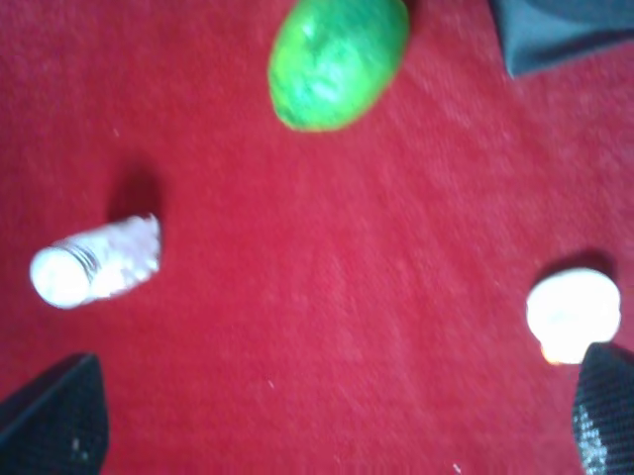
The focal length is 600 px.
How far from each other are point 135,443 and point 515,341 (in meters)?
0.27

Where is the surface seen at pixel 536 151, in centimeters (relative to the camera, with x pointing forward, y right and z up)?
(32.4, 11.8, 4.4)

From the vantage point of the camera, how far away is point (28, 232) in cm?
42.1

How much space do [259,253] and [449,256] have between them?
0.12 m

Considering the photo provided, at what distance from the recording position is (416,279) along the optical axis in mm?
354

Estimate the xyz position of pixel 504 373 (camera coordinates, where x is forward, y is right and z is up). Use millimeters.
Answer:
(351, 109, -81)

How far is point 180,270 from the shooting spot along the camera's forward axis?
15.52 inches

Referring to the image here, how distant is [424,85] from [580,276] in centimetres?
13.4

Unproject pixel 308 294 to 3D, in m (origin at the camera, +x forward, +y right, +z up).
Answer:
(0.372, -0.005, -0.038)

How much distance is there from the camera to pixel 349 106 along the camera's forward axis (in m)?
0.30

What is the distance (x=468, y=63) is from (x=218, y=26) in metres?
0.15

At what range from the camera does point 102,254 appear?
0.34 metres

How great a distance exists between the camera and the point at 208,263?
388 mm

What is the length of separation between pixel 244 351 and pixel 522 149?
209 millimetres

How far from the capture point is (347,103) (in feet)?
0.98

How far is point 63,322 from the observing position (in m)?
0.43

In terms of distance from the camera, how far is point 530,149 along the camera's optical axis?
12.78 inches

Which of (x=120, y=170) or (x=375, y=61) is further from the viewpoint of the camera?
(x=120, y=170)

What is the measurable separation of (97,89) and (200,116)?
0.07 metres
